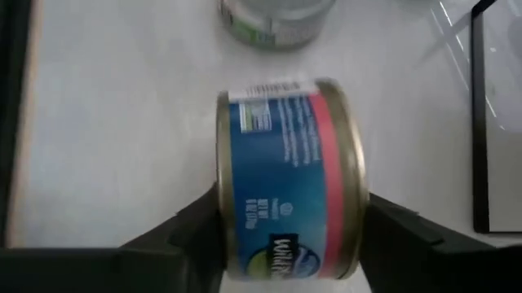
Input: Report the longest visible dimension of the tin. (in mm)
Output: ~69 mm
Input: width of the tin (mm)?
Output: ~44 mm
